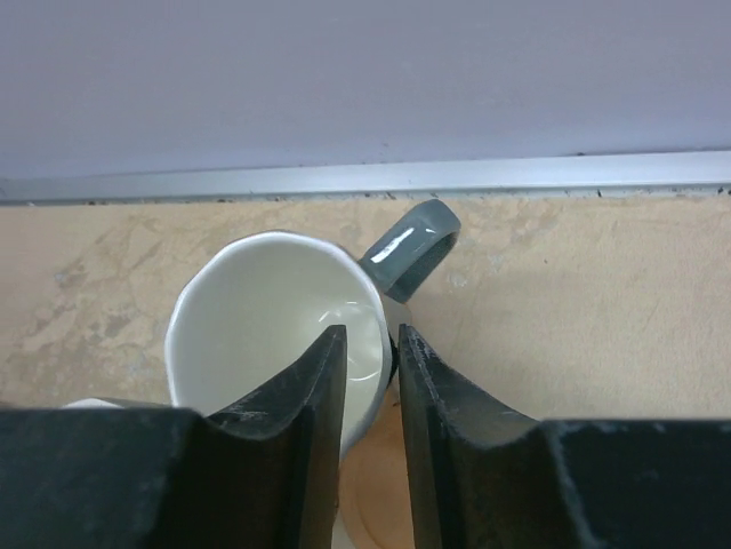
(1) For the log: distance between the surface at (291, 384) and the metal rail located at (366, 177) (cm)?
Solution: 23cm.
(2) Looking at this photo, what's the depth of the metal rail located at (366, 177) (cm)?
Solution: 31cm.
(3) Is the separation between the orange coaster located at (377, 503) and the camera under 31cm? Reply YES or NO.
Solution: YES.
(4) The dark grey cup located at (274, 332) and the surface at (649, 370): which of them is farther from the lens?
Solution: The surface at (649, 370).
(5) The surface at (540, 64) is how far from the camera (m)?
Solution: 0.22m.
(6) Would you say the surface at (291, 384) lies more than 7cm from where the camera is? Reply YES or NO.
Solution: YES.
